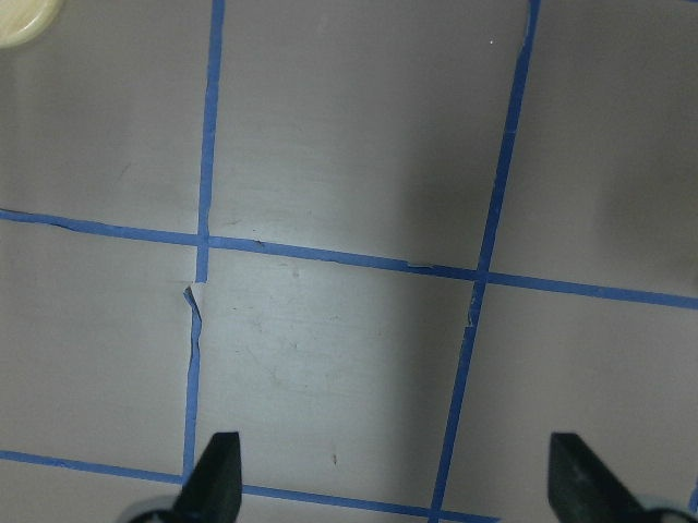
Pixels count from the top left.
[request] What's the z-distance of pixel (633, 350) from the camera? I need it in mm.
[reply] 444 millimetres.
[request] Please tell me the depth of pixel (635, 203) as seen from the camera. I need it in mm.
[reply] Roughly 415 millimetres.
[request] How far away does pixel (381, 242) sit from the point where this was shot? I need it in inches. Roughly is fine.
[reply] 17 inches.
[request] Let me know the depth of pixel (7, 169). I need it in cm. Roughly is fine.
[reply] About 42 centimetres.
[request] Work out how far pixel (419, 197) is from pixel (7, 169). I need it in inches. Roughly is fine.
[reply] It's about 14 inches.
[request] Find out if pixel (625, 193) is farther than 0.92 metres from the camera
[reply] No.
